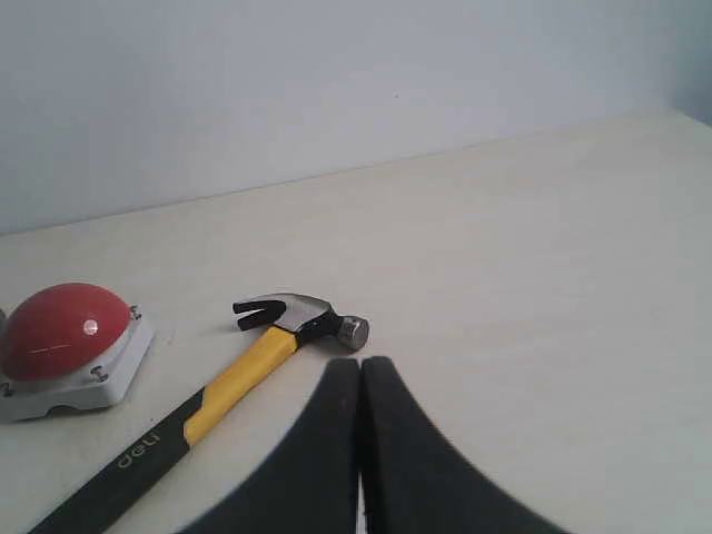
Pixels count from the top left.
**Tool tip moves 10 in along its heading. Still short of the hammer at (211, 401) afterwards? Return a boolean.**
false

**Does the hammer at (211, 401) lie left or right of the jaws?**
left

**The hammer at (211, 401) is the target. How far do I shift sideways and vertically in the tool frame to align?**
left by 3.6 in, then down by 5.7 in

